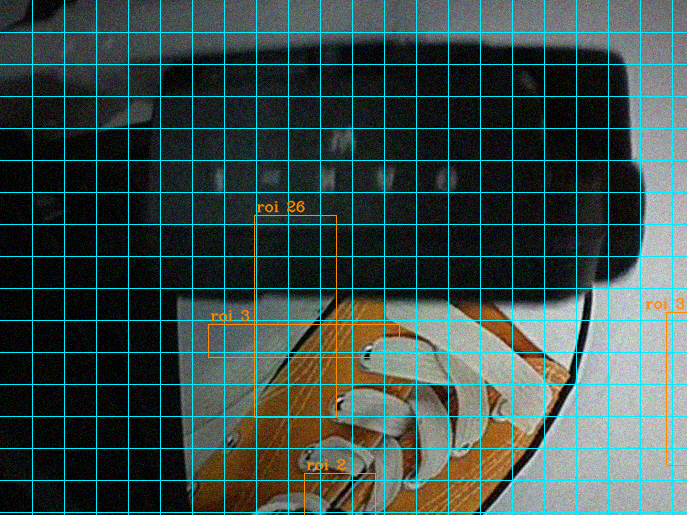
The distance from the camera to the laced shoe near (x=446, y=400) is 15.5 centimetres.
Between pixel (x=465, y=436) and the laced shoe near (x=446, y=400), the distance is 1.2 centimetres.
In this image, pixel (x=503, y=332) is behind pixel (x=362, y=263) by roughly 11.5 centimetres.
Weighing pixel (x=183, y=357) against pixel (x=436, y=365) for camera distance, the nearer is pixel (x=436, y=365).
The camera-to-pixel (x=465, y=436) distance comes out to 15.0 centimetres.
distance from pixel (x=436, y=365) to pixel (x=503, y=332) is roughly 2.5 centimetres
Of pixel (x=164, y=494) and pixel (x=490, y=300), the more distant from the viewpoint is pixel (x=164, y=494).
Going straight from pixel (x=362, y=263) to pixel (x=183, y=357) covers 17.0 centimetres.
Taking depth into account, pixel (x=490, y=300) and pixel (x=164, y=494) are 7.8 centimetres apart.
